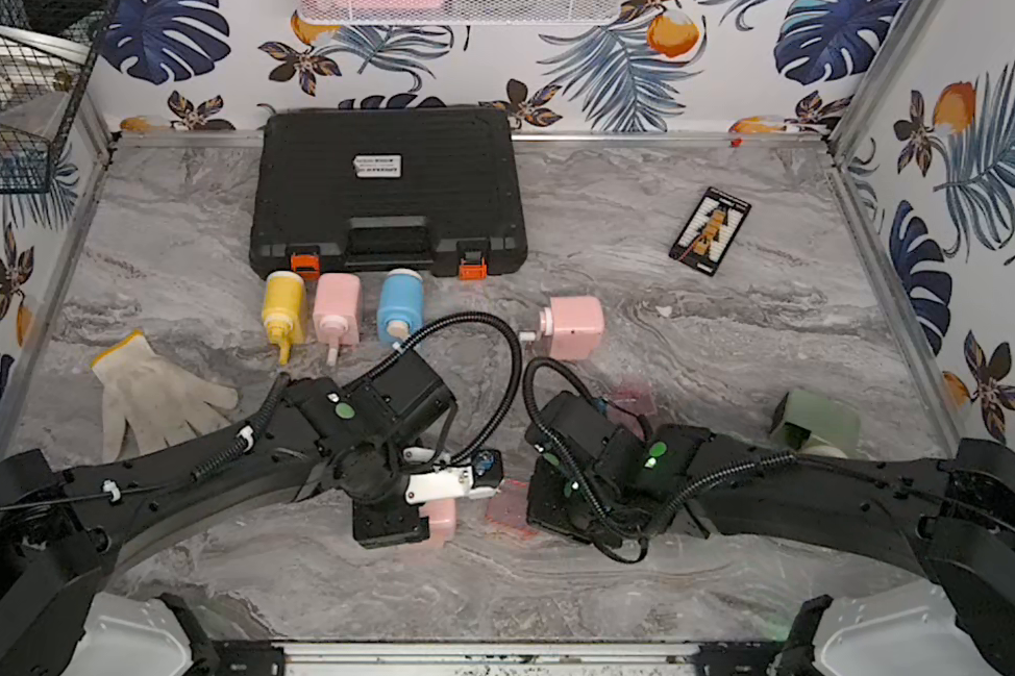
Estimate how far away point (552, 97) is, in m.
1.226
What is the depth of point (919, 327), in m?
1.084
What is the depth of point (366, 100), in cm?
123.6
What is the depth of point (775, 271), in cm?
108.9
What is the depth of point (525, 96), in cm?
122.6
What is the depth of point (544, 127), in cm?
127.9
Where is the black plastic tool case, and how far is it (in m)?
(353, 182), 1.088 m
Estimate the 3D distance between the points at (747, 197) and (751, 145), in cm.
14.2
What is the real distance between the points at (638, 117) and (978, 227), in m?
0.491
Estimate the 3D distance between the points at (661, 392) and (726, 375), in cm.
9.0
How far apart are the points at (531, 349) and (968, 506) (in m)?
0.559
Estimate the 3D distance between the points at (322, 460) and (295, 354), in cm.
43.9
